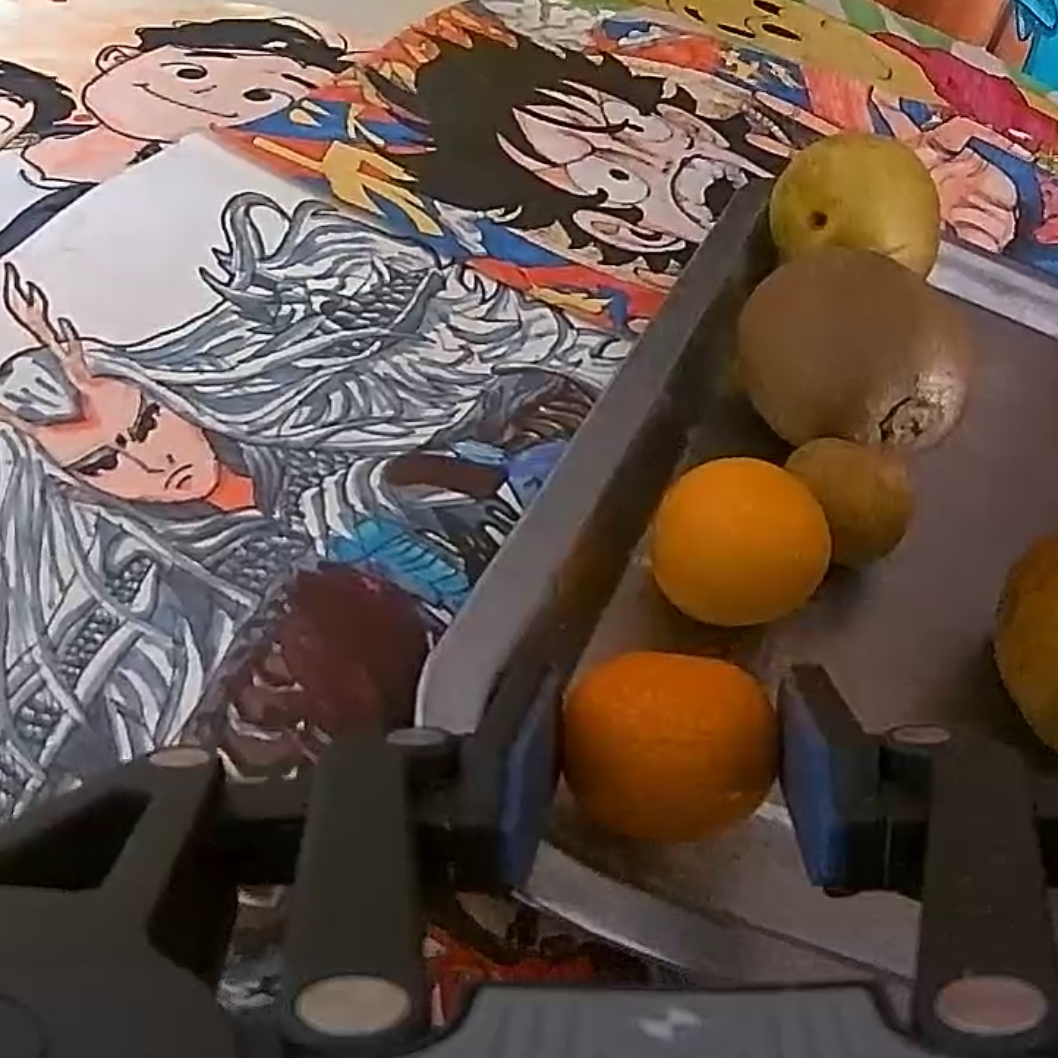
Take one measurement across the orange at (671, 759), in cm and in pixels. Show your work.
Real span ≈ 2.6 cm
Endpoints: (671, 652), (671, 843)
Span in pixels = 843 - 652 = 191 px
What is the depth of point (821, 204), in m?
0.306
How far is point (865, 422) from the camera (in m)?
0.240
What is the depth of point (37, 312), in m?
0.204
